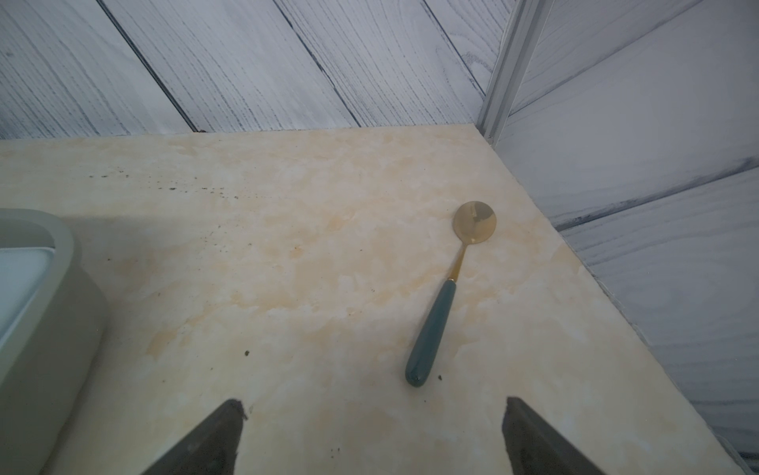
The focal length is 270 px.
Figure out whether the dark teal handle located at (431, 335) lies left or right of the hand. Right.
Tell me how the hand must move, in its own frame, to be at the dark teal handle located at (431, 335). 3.8 cm right / 4.5 cm down / 8.1 cm forward.
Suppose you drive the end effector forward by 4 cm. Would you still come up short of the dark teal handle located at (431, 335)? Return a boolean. True
